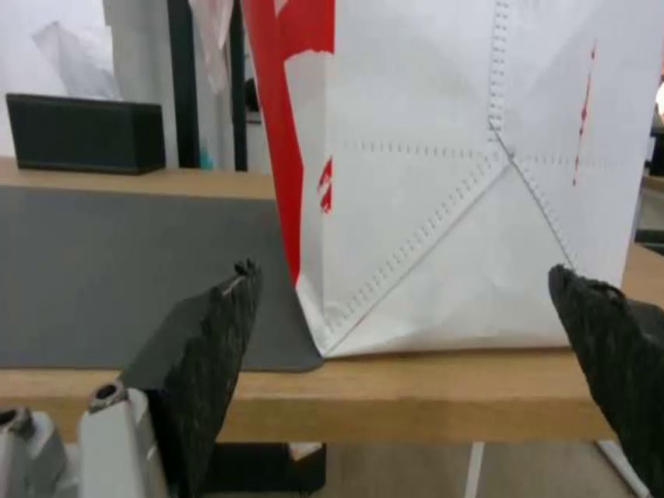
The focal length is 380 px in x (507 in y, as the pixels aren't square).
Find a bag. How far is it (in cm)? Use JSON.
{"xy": [468, 178], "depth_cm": 21.1}
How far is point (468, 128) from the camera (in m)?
0.207
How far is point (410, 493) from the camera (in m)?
1.233
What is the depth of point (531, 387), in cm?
21.3
